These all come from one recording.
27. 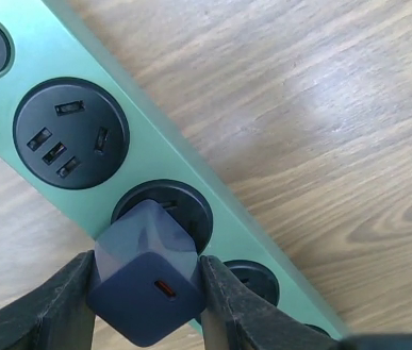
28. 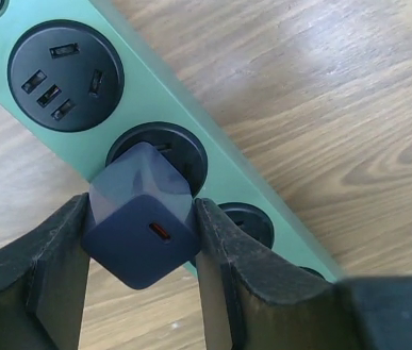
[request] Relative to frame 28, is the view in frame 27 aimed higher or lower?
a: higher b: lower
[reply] a
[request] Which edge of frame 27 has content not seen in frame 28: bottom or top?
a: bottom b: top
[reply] b
